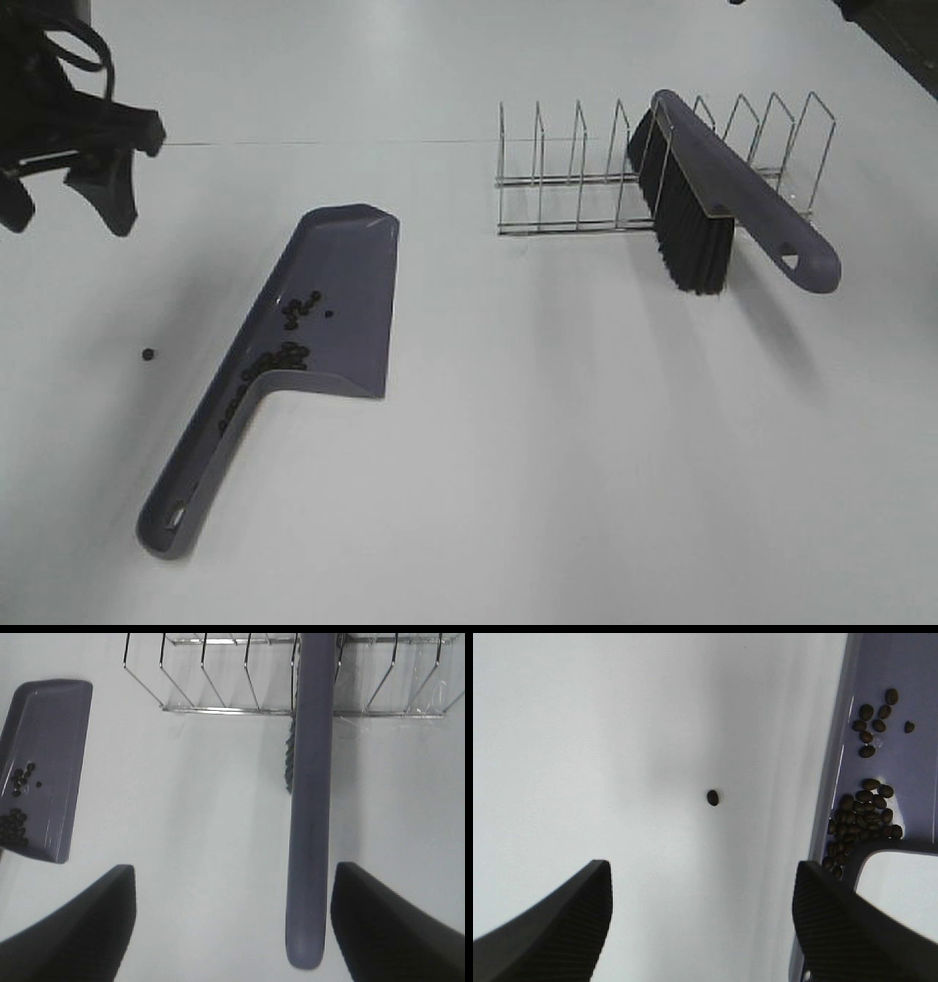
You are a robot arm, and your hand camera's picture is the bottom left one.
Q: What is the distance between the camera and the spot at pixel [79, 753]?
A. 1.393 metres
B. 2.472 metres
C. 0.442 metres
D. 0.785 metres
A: C
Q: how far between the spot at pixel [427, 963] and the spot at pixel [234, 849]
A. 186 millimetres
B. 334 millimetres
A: B
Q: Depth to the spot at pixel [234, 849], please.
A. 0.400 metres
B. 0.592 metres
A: A
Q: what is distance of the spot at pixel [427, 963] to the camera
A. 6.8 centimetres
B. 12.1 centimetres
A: A
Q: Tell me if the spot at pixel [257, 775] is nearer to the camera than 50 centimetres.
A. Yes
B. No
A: A
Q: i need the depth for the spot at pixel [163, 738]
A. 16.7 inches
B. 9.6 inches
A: A
